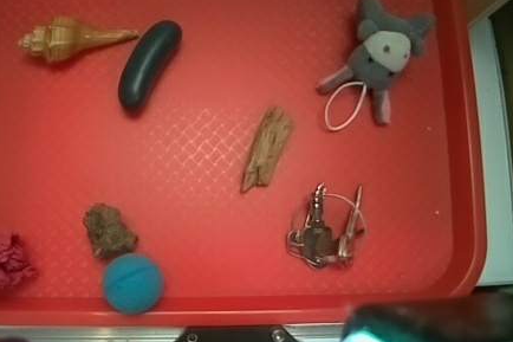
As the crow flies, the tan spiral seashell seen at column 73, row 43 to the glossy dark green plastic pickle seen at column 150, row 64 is 0.06 m.
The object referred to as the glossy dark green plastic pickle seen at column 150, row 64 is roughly 0.07 m long.
